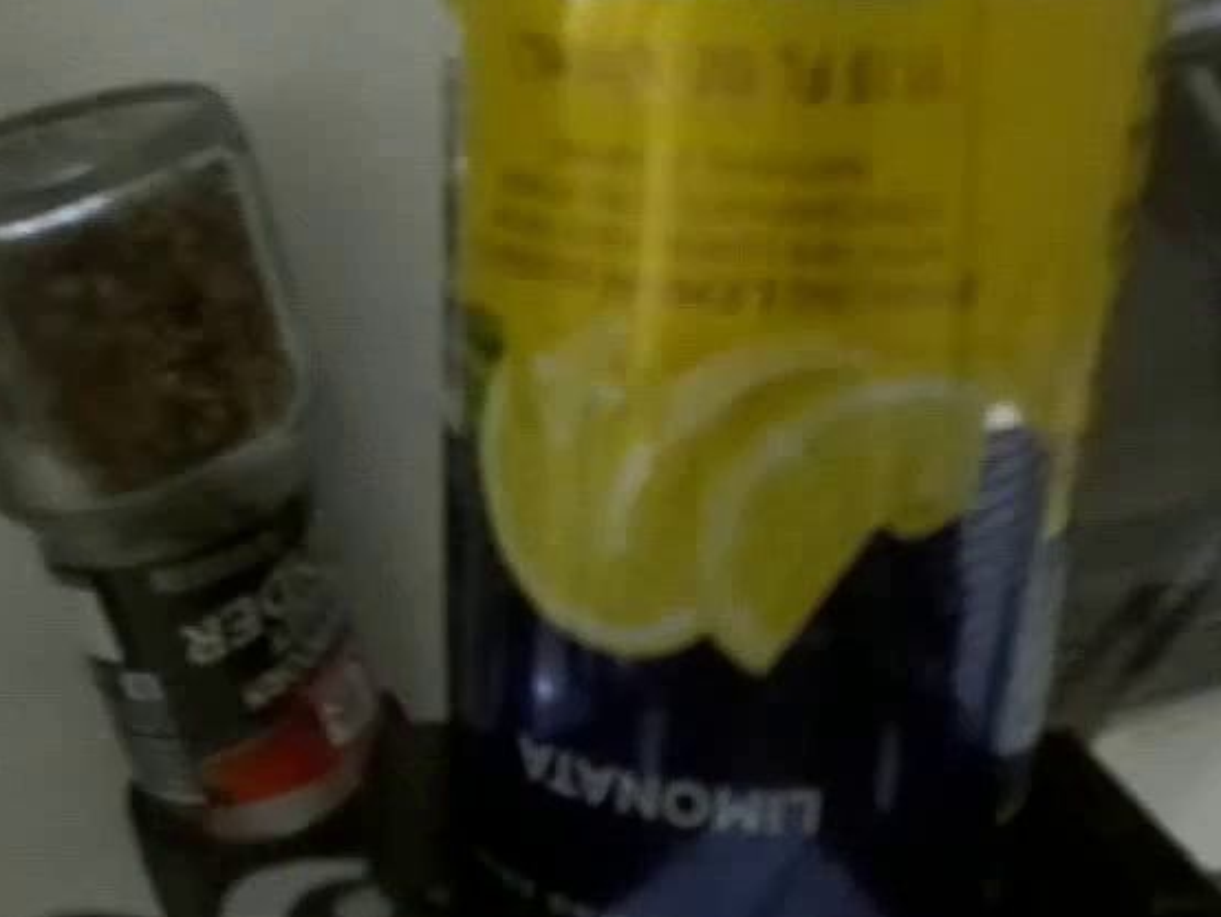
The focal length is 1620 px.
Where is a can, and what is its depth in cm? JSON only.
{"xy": [801, 62], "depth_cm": 10.9}
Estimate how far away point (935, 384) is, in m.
0.12
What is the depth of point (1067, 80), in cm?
11.1
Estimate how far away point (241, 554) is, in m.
0.18
